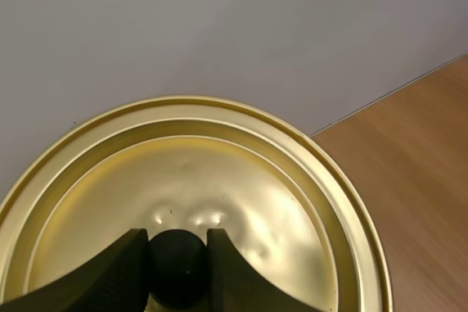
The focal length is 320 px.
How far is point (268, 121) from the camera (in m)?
0.154
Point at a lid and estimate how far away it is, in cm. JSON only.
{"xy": [194, 163], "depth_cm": 15.6}
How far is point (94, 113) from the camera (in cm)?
19.9
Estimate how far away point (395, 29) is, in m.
0.327
